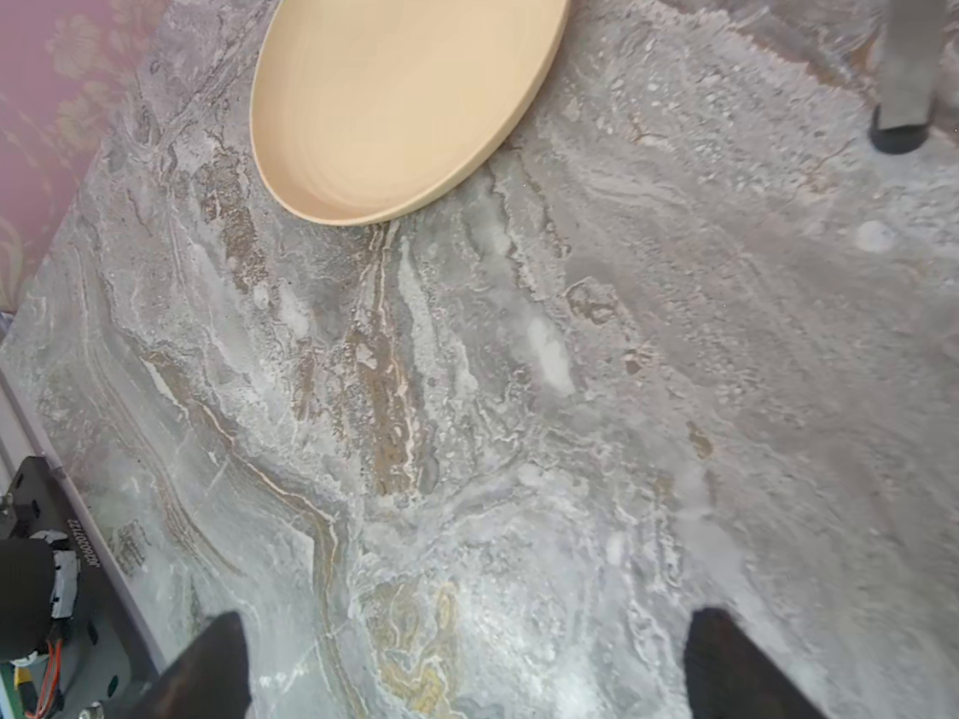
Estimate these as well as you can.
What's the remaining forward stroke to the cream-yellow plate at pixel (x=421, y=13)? ~29.7 centimetres
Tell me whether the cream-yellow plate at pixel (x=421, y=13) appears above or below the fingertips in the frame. Above
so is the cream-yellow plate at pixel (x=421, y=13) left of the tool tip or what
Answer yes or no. Yes
